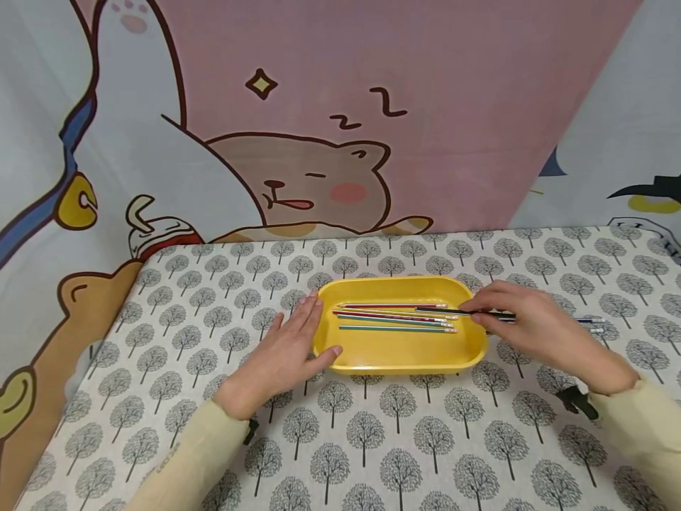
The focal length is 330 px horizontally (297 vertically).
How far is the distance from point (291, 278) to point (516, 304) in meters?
0.398

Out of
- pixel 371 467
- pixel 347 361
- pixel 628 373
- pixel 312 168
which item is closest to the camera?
pixel 628 373

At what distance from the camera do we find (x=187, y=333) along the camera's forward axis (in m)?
0.576

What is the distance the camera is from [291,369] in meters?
0.418

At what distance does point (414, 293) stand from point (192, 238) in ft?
1.603

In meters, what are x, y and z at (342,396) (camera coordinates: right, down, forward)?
(0.003, 0.226, 0.481)

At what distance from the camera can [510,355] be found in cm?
50.4

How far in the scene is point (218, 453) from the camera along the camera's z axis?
1.157 ft

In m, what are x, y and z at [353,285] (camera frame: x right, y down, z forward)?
(0.022, 0.058, 0.578)

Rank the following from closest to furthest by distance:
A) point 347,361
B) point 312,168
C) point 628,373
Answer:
point 628,373 < point 347,361 < point 312,168

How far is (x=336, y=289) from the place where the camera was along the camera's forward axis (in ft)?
1.887

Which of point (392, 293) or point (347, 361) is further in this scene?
point (392, 293)

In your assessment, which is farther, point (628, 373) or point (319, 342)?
point (319, 342)

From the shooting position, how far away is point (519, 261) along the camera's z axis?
62.7 centimetres

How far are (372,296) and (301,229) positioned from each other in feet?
0.721

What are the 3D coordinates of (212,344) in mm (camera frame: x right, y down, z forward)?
(-217, 167, 557)

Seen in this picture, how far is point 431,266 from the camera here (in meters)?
0.635

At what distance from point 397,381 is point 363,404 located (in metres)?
0.062

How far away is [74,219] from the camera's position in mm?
470

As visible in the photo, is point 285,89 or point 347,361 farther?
point 347,361

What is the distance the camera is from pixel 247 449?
1.461 feet

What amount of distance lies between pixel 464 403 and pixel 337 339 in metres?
0.205

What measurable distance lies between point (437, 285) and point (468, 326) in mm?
87
